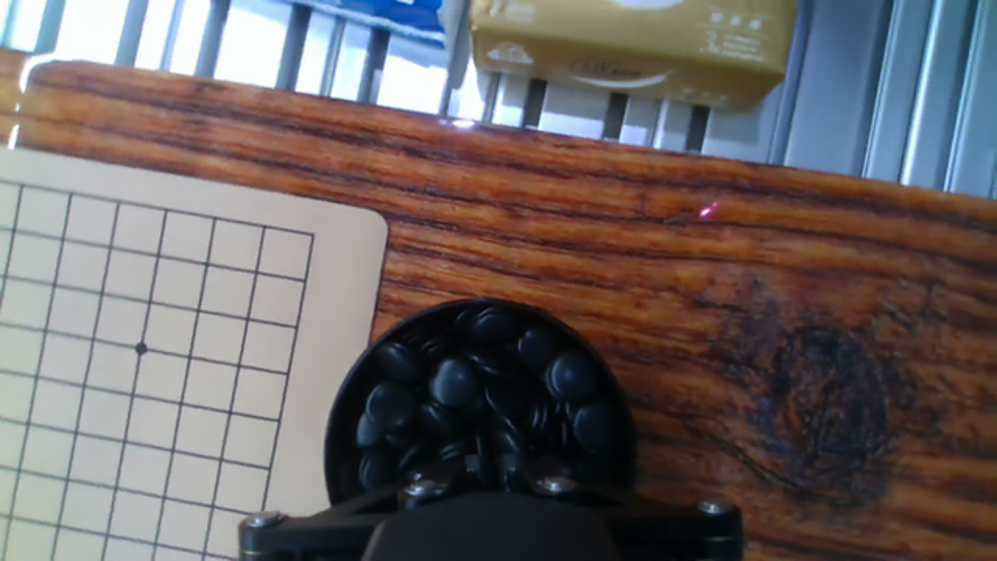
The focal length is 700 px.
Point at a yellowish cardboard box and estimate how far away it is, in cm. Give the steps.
Location: (697, 52)
Endpoints: (474, 55), (787, 55)
Size in pixels = 787 − 474 = 313 px
Actual size ≈ 13.2 cm
Distance = focal length × actual size ÷ size in pixels = 700 × 13.2 ÷ 313 = 29.5 cm
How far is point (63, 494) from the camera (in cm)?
36.1
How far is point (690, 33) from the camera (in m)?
0.287
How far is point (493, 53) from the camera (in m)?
0.313
